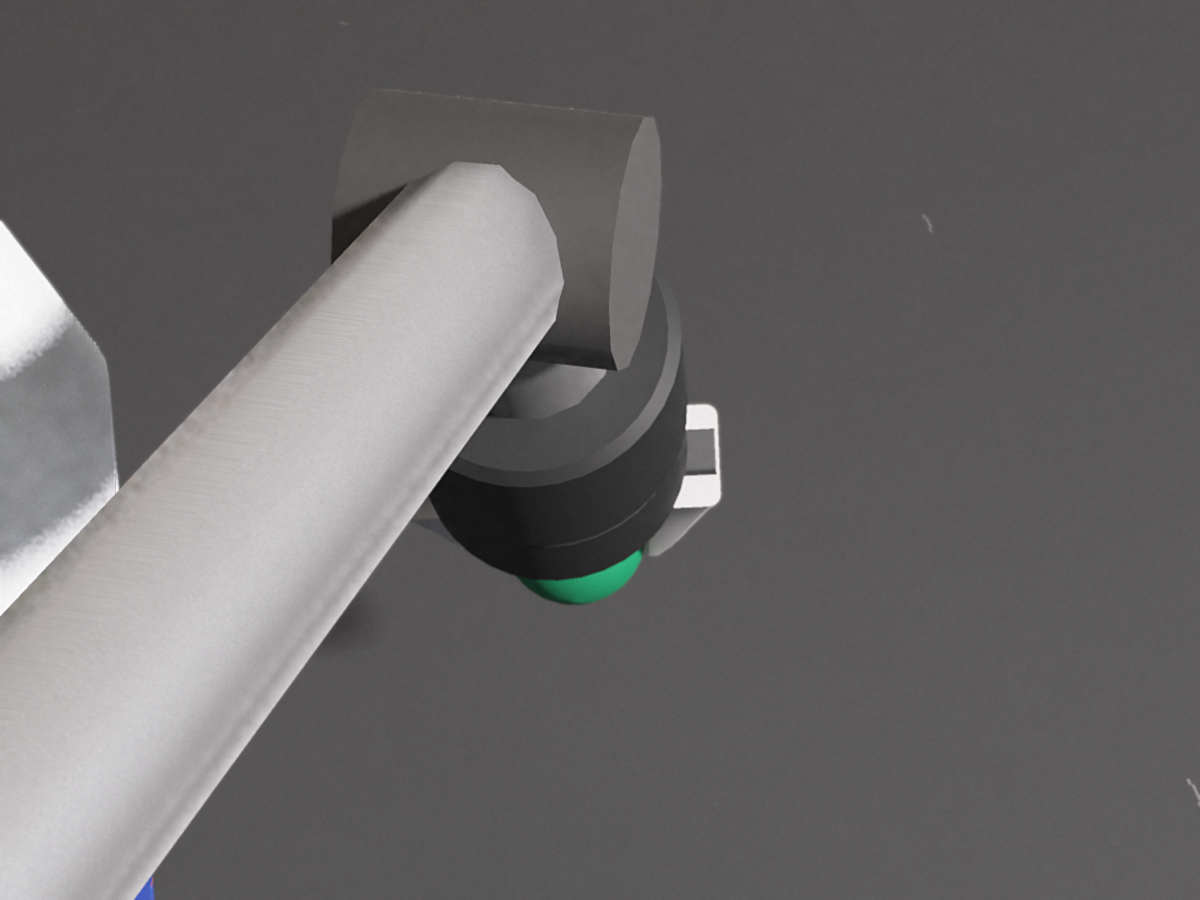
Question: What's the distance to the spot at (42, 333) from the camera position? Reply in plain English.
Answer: The camera is separated from the spot at (42, 333) by 67.2 centimeters.

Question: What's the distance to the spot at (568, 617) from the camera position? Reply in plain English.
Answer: The camera is separated from the spot at (568, 617) by 102.0 centimeters.

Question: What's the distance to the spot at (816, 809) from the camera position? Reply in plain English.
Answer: The camera is separated from the spot at (816, 809) by 93.5 centimeters.

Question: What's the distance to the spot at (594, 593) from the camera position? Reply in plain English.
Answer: The camera is separated from the spot at (594, 593) by 88.9 centimeters.

